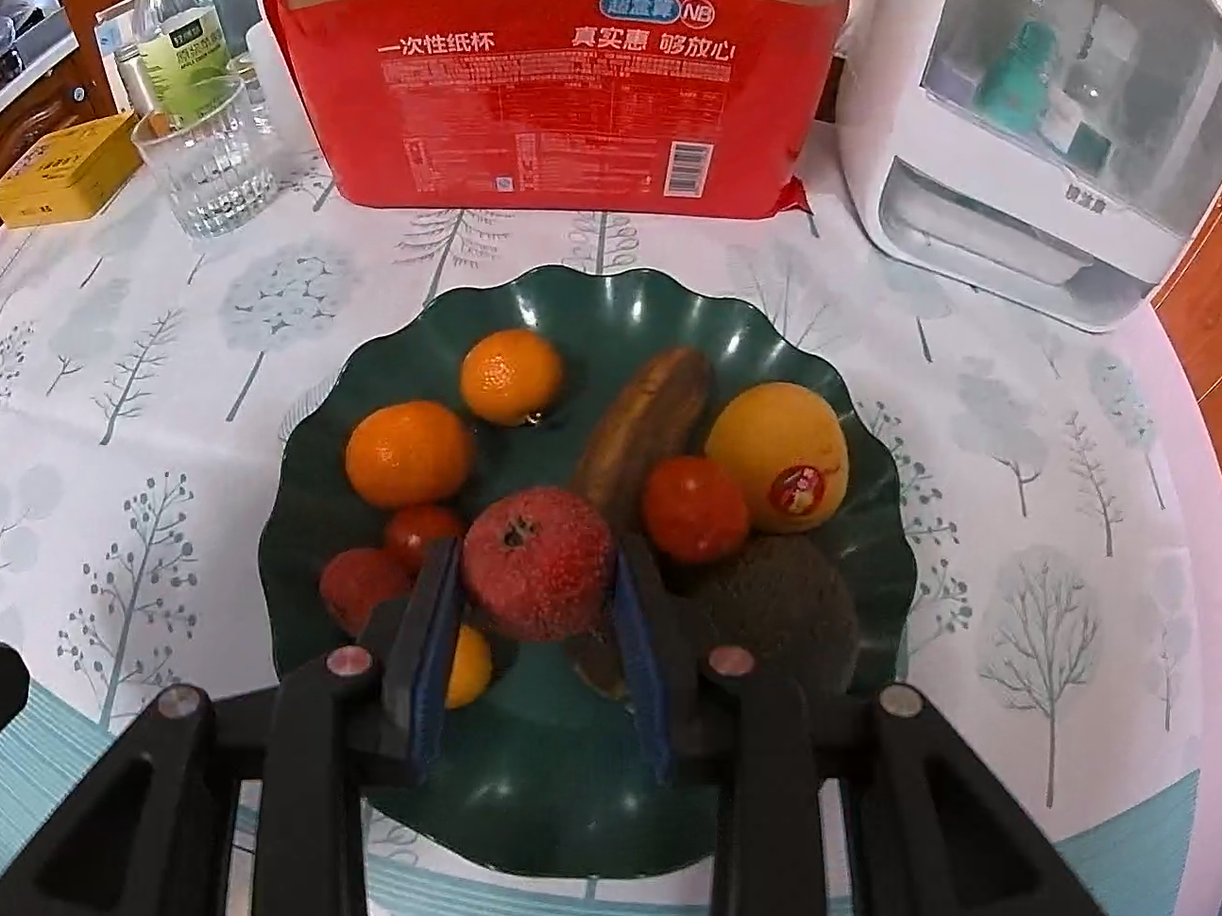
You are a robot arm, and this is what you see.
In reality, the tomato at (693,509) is 1.3 inches wide.
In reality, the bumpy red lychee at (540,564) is 1.2 inches wide.
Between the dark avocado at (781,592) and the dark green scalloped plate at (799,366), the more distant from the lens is the dark green scalloped plate.
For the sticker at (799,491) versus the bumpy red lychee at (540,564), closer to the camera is the bumpy red lychee.
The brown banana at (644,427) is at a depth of 7.7 inches.
